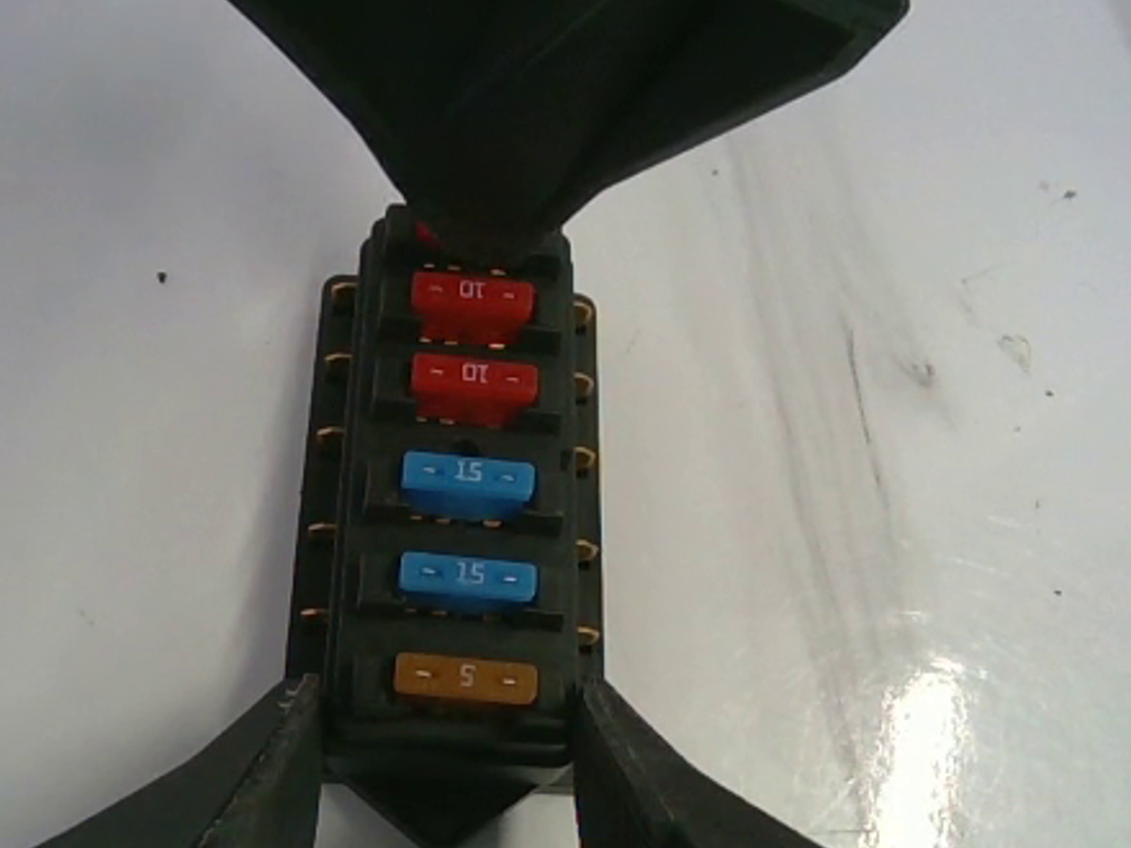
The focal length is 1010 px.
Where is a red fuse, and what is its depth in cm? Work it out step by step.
Position in the image: (456, 389)
Opposite edges: (412, 383), (535, 398)
Span in pixels = √((535 − 412)² + (398 − 383)²) = 124 px
Actual span ≈ 1.9 cm
Distance from the camera = focal length × actual span ÷ span in pixels = 1010 × 1.9 ÷ 124 = 15.5 cm
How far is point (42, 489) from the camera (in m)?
0.18
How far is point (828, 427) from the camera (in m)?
0.20
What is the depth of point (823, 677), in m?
0.18
